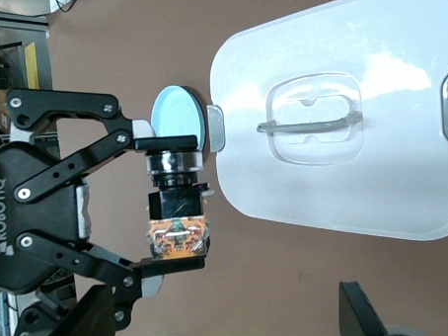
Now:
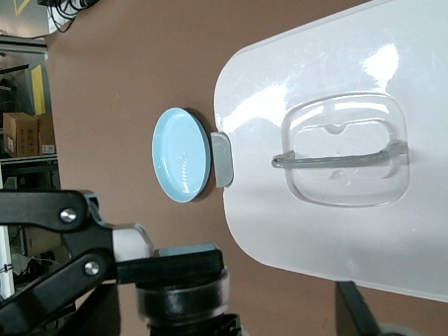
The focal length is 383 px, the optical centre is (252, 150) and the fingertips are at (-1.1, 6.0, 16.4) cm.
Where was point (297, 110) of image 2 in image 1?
[279, 86]
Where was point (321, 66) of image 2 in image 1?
[298, 51]
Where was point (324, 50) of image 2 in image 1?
[301, 38]
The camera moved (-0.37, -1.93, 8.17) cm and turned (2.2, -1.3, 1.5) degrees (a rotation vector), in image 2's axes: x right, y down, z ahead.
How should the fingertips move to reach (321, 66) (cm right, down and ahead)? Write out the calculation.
In image 1: (298, 51)
Lens distortion: small
With the camera's turn undone = (298, 51) rotated by (-2.2, 1.3, -1.5) degrees = (304, 65)
Shift in x = 304 - 321 = -17 px
Pixels from centre = 304 - 252 = 52 px
Depth = (focal length × move right - pixels from centre × move ahead) / shift = (383 × (-0.37) - 52 × 8.17) / (-17) = (-141.71 - 424.84) / (-17) = -566.55 / (-17) = 33.3 cm
Right of the camera = (x - centre x) × depth / focal length = (321 - 252) × 33.3 / 383 = 6.0 cm
Down from the camera = (y - centre y) × depth / focal length = (66 - 150) × 33.3 / 383 = -7.3 cm
Offset = (right, down, depth) - fingertips = (6.0, -7.3, 33.3) - (-1.1, 6.0, 16.4) = (7.1, -13.3, 16.9) cm
Between the fingers? no
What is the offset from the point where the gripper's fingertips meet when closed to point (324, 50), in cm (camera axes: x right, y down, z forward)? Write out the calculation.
In image 1: (301, 38)
Lens distortion: small
With the camera's turn undone = (301, 38) rotated by (-2.2, 1.3, -1.5) degrees = (307, 52)
Shift in x = 307 - 324 = -17 px
Pixels from centre = 307 - 252 = 55 px
Depth = (focal length × move right - pixels from centre × move ahead) / shift = (383 × (-0.37) - 55 × 8.17) / (-17) = (-141.71 - 449.35) / (-17) = -591.06 / (-17) = 34.8 cm
Right of the camera = (x - centre x) × depth / focal length = (324 - 252) × 34.8 / 383 = 6.5 cm
Down from the camera = (y - centre y) × depth / focal length = (50 - 150) × 34.8 / 383 = -9.1 cm
Offset = (right, down, depth) - fingertips = (6.5, -9.1, 34.8) - (-1.1, 6.0, 16.4) = (7.6, -15.1, 18.4) cm
Between the fingers? no
